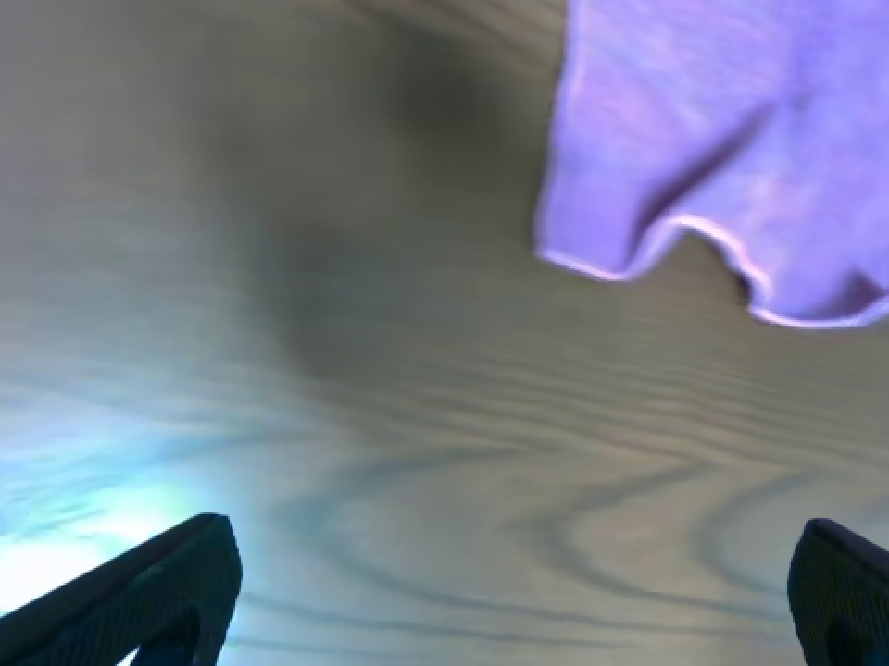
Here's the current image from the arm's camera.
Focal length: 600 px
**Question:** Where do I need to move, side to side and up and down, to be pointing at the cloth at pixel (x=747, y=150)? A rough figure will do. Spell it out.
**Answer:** Right one hundred twenty-three millimetres; up twenty-one millimetres.

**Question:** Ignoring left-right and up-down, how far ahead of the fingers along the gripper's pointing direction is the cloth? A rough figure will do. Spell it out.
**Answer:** Two hundred forty-seven millimetres.

